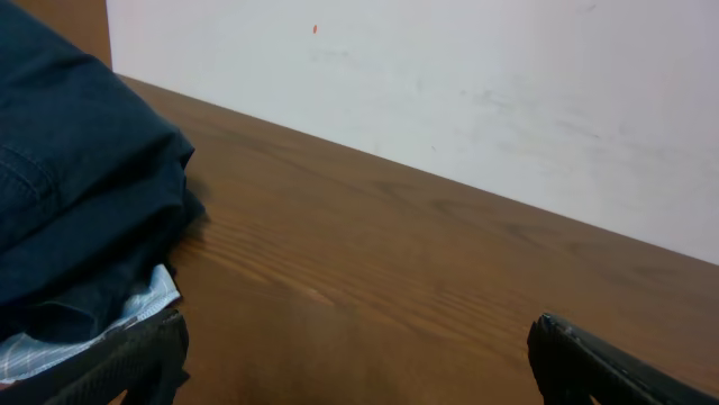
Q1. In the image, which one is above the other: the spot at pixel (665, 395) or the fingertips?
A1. the fingertips

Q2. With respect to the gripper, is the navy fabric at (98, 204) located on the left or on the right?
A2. left

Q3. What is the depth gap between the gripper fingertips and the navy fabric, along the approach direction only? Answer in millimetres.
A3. roughly 144 mm

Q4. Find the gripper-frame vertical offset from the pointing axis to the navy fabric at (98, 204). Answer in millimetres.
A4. down 34 mm

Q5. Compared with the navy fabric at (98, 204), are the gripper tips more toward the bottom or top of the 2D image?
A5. bottom

